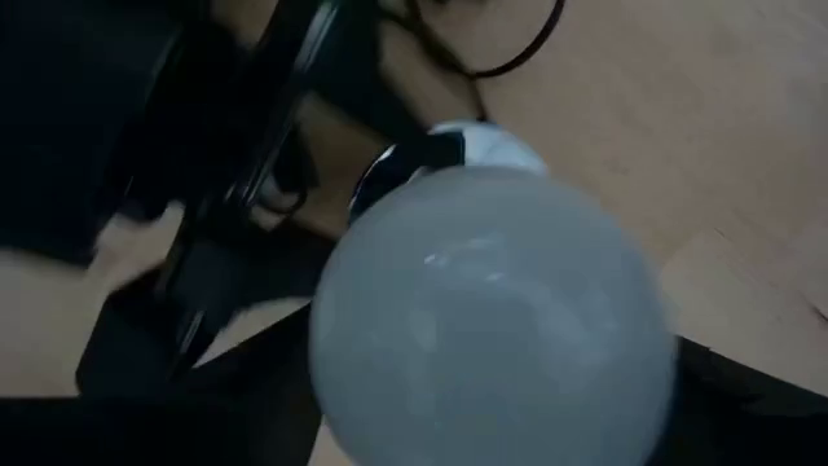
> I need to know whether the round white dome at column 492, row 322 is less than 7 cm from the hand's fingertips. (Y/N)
Y
